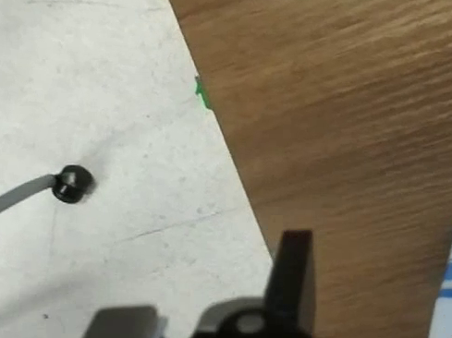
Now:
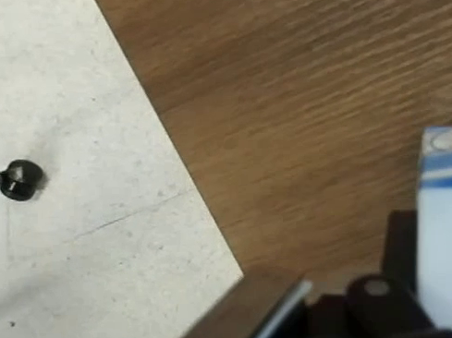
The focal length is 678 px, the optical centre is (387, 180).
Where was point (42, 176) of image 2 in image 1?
[92, 182]
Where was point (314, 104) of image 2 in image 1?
[381, 218]
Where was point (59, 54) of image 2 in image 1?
[122, 71]
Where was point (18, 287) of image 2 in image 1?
[55, 283]
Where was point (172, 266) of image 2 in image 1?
[202, 280]
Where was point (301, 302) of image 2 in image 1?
on the gripper
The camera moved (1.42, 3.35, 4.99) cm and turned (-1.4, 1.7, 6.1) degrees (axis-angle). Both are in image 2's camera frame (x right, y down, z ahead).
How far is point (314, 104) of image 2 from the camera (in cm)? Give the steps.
Match in image 1: (381, 218)
Lens distortion: small
Without the rotation = (381, 218) rotated by (1.4, -1.7, -6.1) degrees = (364, 203)
Parallax in y = 203 - 104 = 99 px
Pixels from centre = 203 - 180 = 23 px
Depth = (focal length × move down - pixels from centre × move ahead) / parallax = (678 × 3.35 - 23 × 4.99) / 99 = (2271.3 - 114.77) / 99 = 2156.53 / 99 = 21.8 cm
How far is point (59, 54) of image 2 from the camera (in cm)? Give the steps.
Match in image 1: (122, 71)
Lens distortion: small
Without the rotation = (122, 71) rotated by (1.4, -1.7, -6.1) degrees = (86, 83)
Parallax in y = 83 - 54 = 29 px
Pixels from centre = 83 - 180 = -97 px
Depth = (focal length × move down - pixels from centre × move ahead) / parallax = (678 × 3.35 - (-97) × 4.99) / 29 = (2271.3 - (-484.03)) / 29 = 2755.33 / 29 = 95.0 cm
